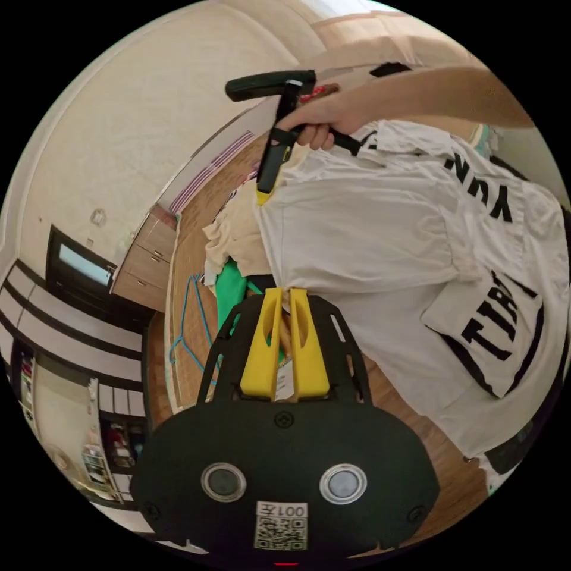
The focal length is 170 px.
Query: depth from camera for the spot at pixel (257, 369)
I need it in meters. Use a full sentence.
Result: From the lens, the spot at pixel (257, 369) is about 0.069 meters away.
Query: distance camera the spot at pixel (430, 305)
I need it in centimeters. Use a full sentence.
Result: Relative to the camera, the spot at pixel (430, 305) sits at a depth of 17.7 centimeters.
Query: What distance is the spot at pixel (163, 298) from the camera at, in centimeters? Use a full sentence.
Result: From the lens, the spot at pixel (163, 298) is about 179.4 centimeters away.
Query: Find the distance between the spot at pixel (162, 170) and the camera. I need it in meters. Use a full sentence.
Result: From the lens, the spot at pixel (162, 170) is about 1.221 meters away.
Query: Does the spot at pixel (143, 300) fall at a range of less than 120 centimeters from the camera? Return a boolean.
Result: False
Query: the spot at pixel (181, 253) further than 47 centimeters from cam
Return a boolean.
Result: True
